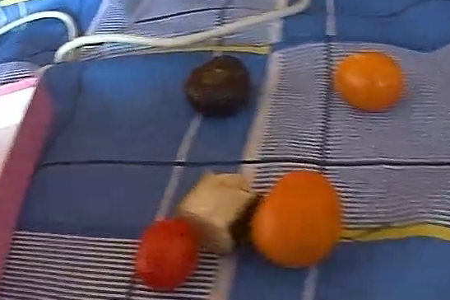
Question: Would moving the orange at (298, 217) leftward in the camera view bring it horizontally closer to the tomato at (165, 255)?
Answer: yes

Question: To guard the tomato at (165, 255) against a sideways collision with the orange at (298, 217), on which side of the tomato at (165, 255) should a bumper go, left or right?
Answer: right

